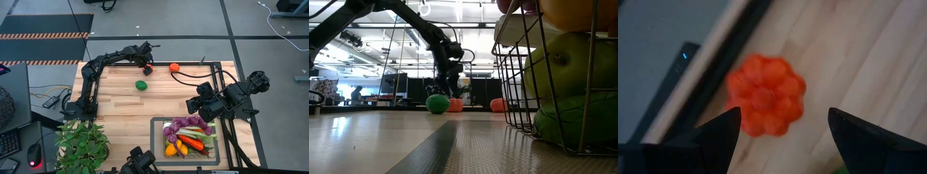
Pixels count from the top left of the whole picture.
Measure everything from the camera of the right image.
how much further does the gripper need to advance to be level with the red ribbed tomato at (765, 94)
[mm] Format: JSON
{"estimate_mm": 34}
am i left of the red ribbed tomato at (765, 94)
Format: JSON
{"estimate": false}
